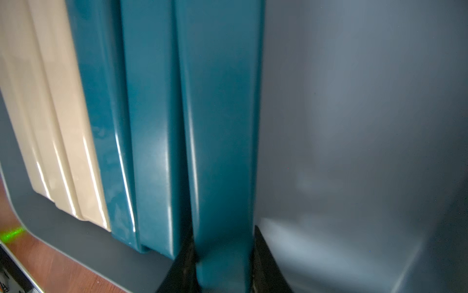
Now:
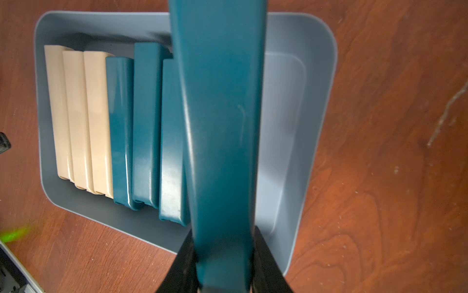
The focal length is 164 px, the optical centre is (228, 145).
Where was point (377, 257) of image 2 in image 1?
out of view
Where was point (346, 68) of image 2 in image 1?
out of view
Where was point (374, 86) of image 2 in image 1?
out of view
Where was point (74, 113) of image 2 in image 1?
[39, 100]
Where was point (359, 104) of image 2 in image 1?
out of view
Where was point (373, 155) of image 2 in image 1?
out of view
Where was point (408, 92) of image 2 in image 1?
out of view
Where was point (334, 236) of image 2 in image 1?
out of view
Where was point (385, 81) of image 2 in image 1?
out of view
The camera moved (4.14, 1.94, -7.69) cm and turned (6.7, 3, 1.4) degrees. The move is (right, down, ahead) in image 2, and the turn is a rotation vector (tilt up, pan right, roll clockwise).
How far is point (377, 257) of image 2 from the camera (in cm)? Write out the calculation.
In image 1: out of view, so can't triangulate
Depth by eye ≈ 14.6 cm
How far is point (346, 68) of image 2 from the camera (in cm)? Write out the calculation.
In image 1: out of view, so can't triangulate
Depth by eye ≈ 13.5 cm
